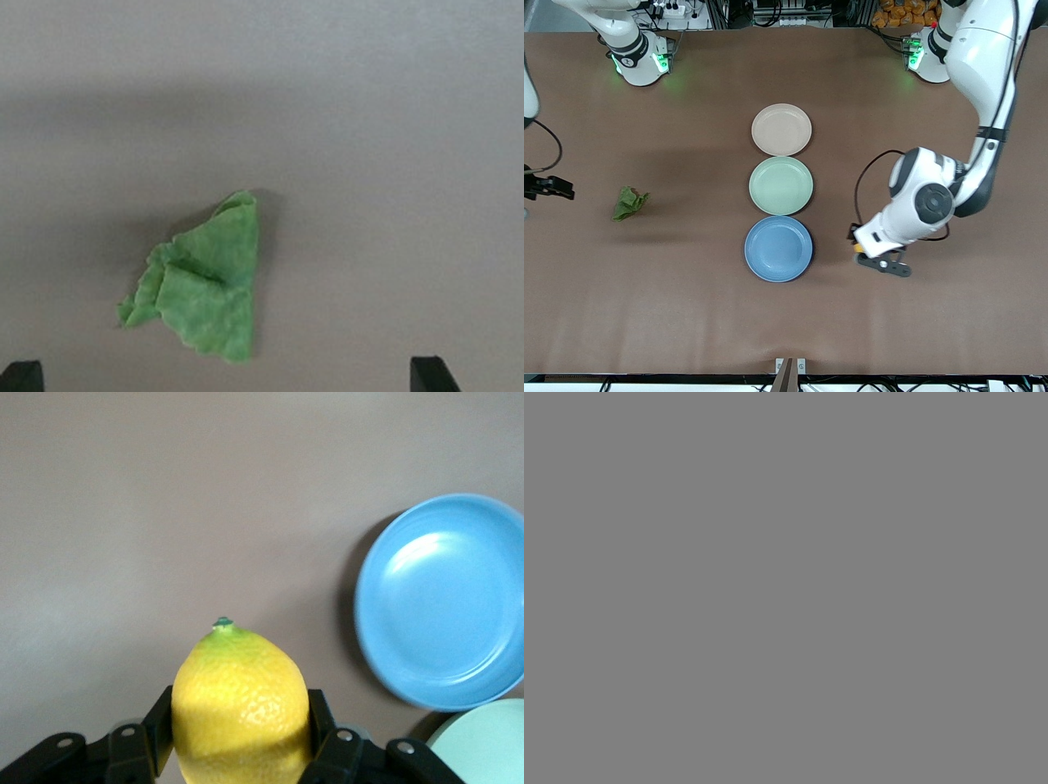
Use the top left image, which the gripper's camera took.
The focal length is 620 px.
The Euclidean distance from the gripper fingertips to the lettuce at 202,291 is 249 millimeters.
